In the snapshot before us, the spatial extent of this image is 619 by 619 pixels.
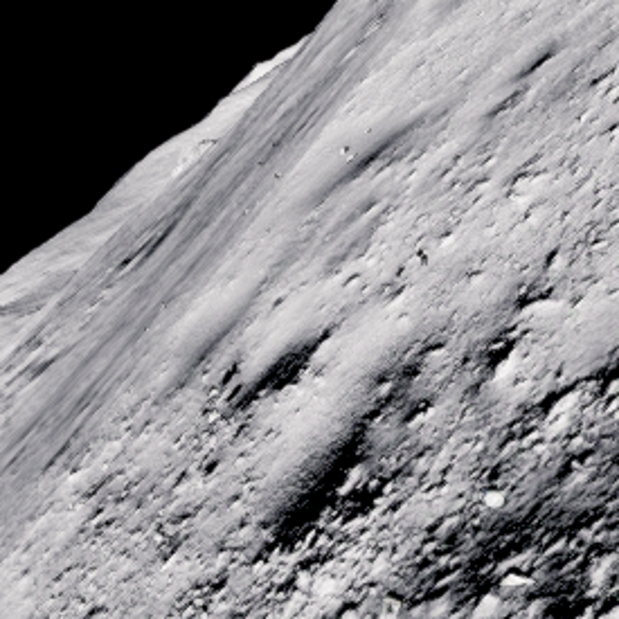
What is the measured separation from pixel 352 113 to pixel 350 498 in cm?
437

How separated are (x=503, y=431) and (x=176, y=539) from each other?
69.6 inches

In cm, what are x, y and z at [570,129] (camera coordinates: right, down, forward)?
(121, -83, 316)

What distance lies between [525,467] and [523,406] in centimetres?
24

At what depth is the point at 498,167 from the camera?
3.44 m

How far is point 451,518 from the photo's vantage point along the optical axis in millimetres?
2133

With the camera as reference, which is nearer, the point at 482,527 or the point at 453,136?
the point at 482,527

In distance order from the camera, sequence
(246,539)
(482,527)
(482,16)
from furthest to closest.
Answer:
(482,16)
(246,539)
(482,527)

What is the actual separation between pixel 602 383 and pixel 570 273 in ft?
1.89

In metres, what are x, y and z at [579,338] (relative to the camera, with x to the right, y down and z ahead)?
(0.88, 0.09, 2.22)

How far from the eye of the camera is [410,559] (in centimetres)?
215

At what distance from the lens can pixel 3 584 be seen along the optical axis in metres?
4.60

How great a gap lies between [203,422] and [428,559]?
2.13 m

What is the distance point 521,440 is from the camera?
6.97ft

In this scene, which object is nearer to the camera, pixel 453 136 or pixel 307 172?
pixel 453 136

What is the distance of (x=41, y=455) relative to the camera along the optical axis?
758 cm

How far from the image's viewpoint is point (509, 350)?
2.45 metres

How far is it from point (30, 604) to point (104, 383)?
334 centimetres

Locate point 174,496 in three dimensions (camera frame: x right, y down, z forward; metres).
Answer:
(-0.63, 0.91, 3.67)

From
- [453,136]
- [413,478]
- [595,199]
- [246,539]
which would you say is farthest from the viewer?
[453,136]

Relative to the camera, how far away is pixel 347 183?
4.97 metres

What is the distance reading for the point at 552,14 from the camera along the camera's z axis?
15.3ft

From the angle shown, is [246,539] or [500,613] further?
[246,539]
